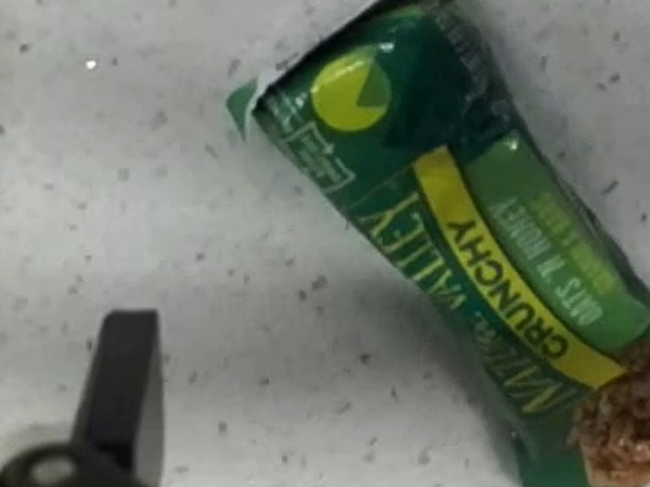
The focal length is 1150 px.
What distance is the green snack-bar wrapper near (459, 214) from the camera at, in inches? Use a full sentence.
In this image, the depth of the green snack-bar wrapper near (459, 214) is roughly 9 inches.
Which one is less deep in the scene, the surface at (92, 125) or the surface at (244, 456)? Use a full sentence.
Of the surface at (92, 125) and the surface at (244, 456), the camera is closer to the surface at (92, 125).
Is the surface at (492, 127) further away from the camera than the surface at (372, 328)? Answer yes or no.
No
Camera distance of the surface at (475, 279), in inches? Use a full sentence.
The surface at (475, 279) appears at a camera distance of 9 inches.
Determine the distance from the surface at (244, 456) to the green snack-bar wrapper near (459, 214). Give it in inches. Use a full sentence.
The distance of the surface at (244, 456) from the green snack-bar wrapper near (459, 214) is about 3 inches.
